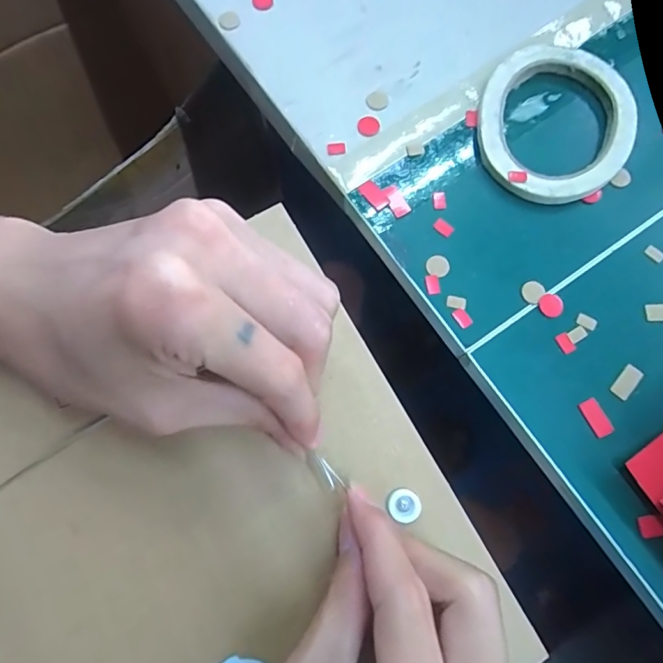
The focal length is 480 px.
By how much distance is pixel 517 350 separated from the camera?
0.271m

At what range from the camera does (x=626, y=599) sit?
80.1 centimetres

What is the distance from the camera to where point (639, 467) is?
0.813 ft

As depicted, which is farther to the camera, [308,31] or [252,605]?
[308,31]

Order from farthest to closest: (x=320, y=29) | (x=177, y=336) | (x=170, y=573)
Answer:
1. (x=320, y=29)
2. (x=170, y=573)
3. (x=177, y=336)

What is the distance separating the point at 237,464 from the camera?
0.631ft

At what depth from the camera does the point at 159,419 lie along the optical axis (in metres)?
0.155

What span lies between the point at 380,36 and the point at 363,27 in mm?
13

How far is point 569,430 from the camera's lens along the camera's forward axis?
261mm

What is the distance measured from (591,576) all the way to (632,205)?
0.838 meters

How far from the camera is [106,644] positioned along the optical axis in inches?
7.10

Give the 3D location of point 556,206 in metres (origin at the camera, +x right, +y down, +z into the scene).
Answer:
(0.138, -0.076, 0.292)

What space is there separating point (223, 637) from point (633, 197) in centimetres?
32.3

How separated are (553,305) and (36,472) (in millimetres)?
270

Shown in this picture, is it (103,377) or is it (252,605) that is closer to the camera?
(103,377)

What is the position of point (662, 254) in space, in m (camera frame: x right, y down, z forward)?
(0.197, -0.046, 0.285)

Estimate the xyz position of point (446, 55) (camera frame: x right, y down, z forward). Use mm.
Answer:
(76, -182, 315)

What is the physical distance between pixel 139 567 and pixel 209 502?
0.035 meters

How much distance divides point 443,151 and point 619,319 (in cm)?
14.5

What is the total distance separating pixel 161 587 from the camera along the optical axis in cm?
18.5

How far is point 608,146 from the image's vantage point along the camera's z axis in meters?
0.296

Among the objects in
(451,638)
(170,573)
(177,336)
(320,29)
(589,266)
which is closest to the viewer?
(177,336)
